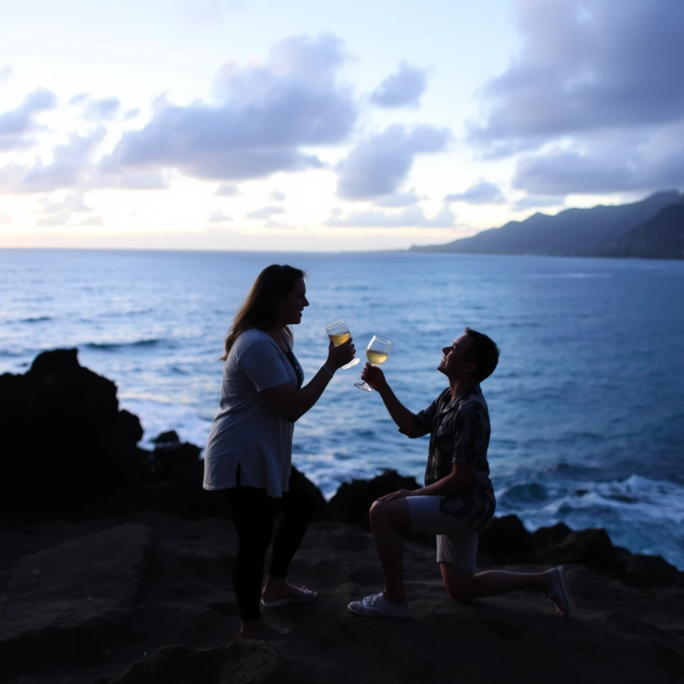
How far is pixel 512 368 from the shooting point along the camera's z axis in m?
29.4

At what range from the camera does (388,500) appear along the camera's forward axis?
4.31 meters

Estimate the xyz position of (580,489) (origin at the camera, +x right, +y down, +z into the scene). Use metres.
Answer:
(4.58, 2.84, 13.30)

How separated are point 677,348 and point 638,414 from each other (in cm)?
1714

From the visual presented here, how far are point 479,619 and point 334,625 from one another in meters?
0.89

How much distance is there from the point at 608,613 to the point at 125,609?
3.29 meters

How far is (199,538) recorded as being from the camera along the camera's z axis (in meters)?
7.07

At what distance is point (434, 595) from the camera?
15.6ft

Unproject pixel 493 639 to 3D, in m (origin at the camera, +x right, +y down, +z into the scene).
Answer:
(0.87, 1.72, 3.99)

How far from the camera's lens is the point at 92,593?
16.3 feet

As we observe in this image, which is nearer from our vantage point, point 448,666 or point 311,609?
point 448,666

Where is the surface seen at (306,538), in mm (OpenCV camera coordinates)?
(-373, 2057, 7253)

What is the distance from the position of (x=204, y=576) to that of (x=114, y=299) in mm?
60330

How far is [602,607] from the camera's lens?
5.30m

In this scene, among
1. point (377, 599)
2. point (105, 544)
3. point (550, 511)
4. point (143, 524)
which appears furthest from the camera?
point (550, 511)

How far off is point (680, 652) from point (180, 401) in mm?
19143

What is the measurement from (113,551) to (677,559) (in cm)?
816

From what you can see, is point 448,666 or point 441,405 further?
point 441,405

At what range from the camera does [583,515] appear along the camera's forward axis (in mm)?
11879

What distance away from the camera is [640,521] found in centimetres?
1151

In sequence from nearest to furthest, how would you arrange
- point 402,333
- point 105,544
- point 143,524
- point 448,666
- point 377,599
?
point 448,666
point 377,599
point 105,544
point 143,524
point 402,333

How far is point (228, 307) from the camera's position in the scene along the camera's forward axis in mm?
56631
